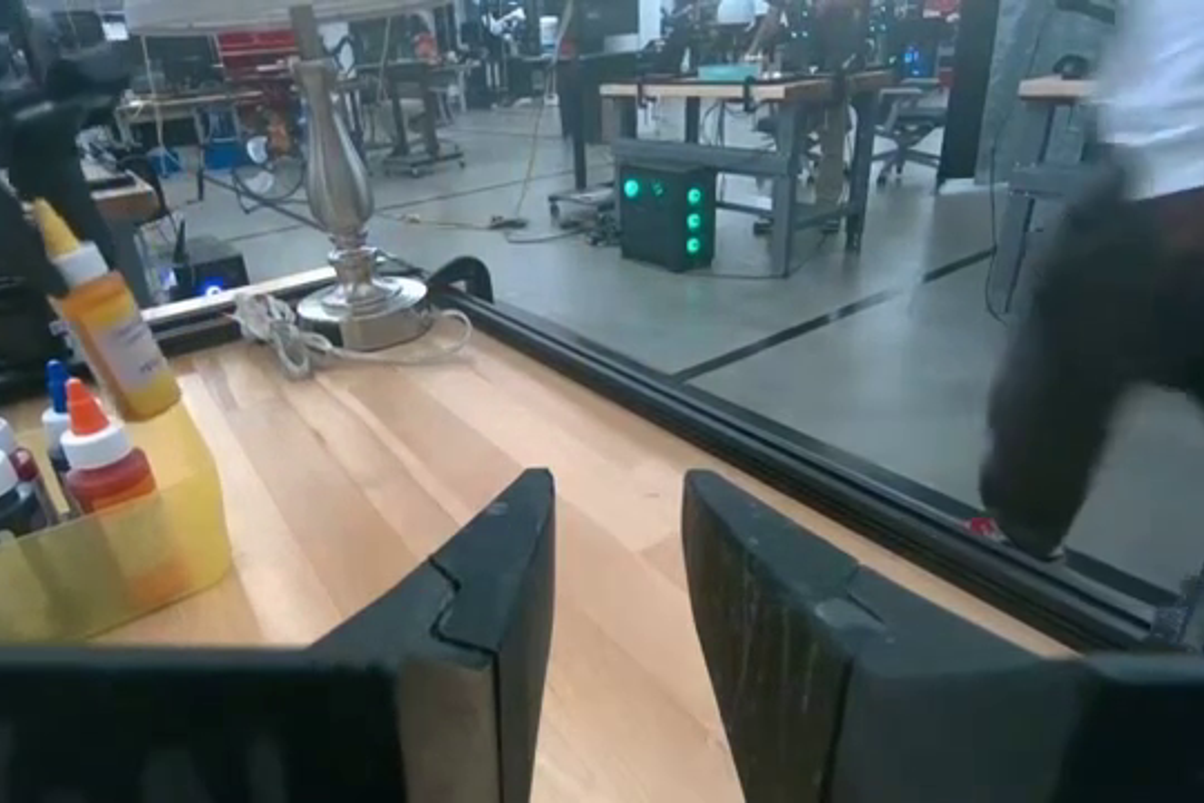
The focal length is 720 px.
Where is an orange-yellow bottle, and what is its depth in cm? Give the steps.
Pixel: (101, 313)
Opposite edges: (36, 200), (158, 413)
Size in pixels = √((158 - 36)² + (413 - 200)²) = 245 px
Real size ≈ 11.4 cm
Depth = focal length · real size / size in pixels = 720 · 11.4 / 245 = 33.5 cm
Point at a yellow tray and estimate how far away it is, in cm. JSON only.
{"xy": [56, 587], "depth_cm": 32.7}
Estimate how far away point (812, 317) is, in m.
3.352
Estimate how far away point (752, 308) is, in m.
3.518
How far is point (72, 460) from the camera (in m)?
0.330
